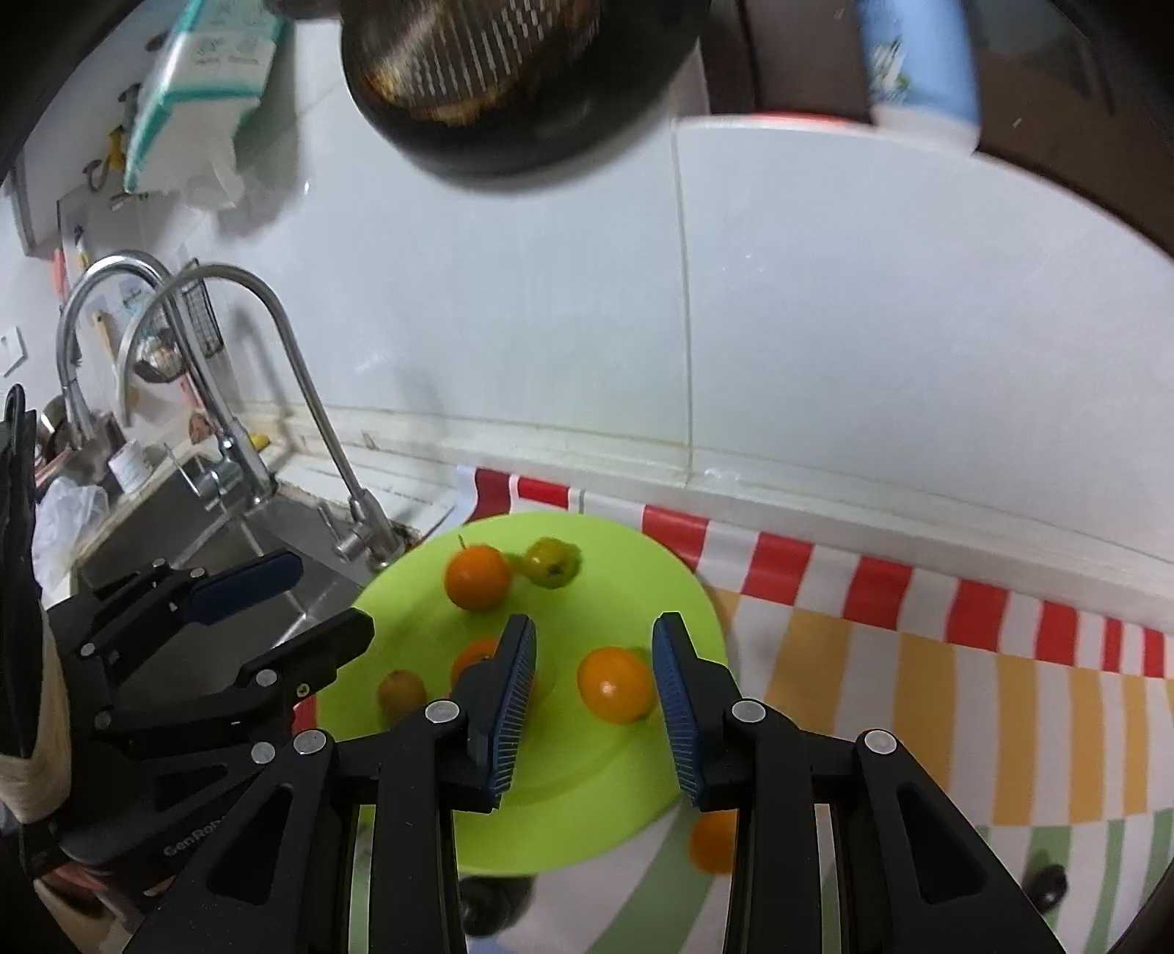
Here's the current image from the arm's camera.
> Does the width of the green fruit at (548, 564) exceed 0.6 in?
yep
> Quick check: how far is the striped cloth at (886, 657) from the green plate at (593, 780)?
6.5 in
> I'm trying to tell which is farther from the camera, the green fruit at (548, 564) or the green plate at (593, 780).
the green fruit
